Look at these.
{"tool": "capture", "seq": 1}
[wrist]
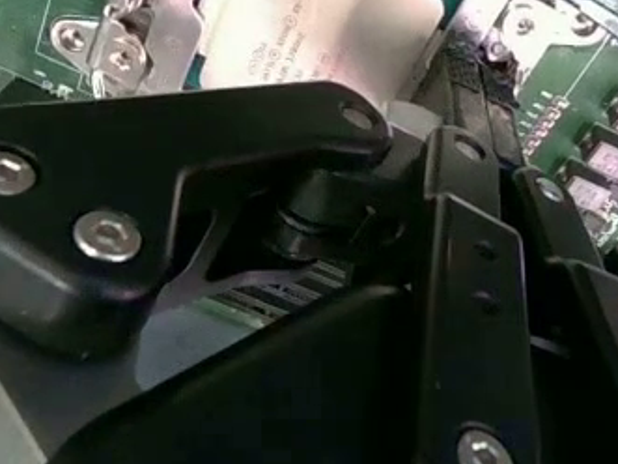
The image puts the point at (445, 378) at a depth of 0.070 meters.
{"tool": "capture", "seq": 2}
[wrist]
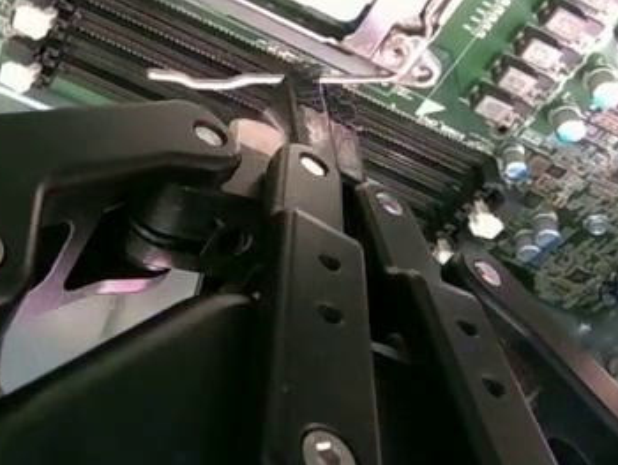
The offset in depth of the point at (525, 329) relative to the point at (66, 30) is -0.078 meters.
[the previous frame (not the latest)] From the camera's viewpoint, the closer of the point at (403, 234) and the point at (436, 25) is the point at (403, 234).
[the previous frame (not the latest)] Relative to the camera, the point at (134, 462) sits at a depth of 0.061 meters.
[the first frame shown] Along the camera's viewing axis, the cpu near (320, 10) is 0.142 meters out.
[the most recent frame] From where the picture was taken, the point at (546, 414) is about 0.105 meters away.
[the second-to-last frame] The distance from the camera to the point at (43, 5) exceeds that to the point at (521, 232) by 0.051 meters.
